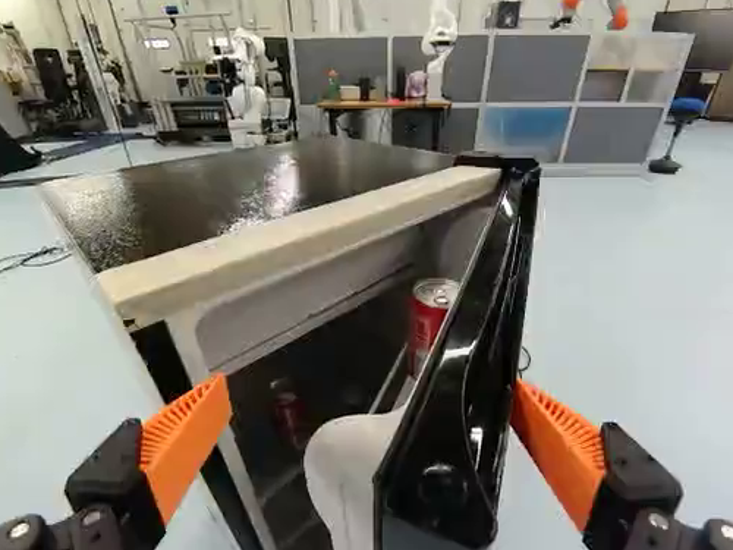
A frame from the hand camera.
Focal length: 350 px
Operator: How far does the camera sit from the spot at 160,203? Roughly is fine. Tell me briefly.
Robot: Somewhere near 359 mm.
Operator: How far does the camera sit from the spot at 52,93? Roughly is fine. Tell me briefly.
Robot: Somewhere near 5909 mm.
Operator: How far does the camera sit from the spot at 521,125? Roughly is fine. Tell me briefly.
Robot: Somewhere near 3487 mm.
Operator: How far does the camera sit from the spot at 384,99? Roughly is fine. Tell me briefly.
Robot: Somewhere near 3158 mm.
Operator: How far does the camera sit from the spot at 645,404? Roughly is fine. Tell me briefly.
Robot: Somewhere near 1091 mm.
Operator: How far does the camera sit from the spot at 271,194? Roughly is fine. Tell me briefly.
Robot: Somewhere near 375 mm.
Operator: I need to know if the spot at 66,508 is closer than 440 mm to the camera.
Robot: no
